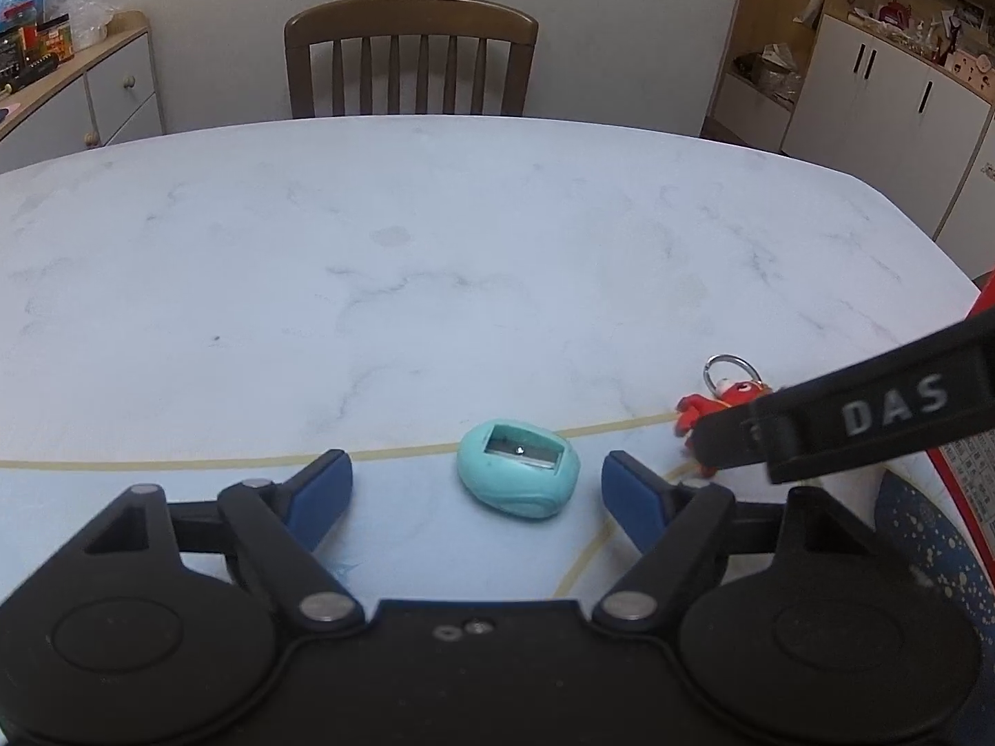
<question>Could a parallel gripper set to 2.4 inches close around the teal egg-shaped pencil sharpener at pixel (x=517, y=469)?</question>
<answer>Yes.</answer>
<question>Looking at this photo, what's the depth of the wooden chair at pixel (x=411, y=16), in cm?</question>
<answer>77.8 centimetres.</answer>
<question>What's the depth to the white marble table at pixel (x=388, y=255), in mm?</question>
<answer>253 millimetres.</answer>
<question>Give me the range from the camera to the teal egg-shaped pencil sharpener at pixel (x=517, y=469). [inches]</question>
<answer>6.0 inches.</answer>
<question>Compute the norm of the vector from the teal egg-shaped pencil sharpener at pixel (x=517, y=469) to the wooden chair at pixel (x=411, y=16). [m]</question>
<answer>0.885 metres.</answer>
